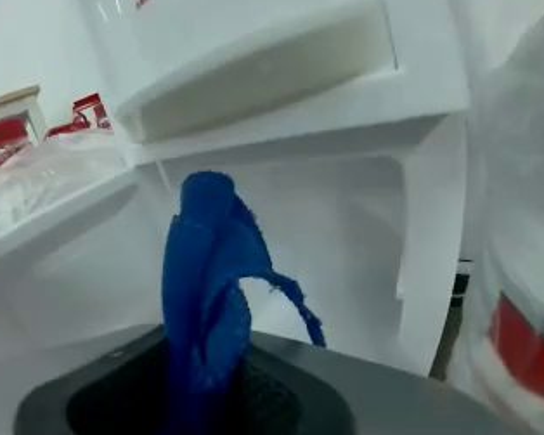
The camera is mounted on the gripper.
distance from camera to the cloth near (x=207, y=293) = 8.6 cm
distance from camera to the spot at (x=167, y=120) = 16.7 cm
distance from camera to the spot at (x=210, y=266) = 9.0 cm
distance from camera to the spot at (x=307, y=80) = 12.1 cm
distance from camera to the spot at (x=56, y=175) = 24.7 cm
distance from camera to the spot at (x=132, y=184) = 25.1 cm
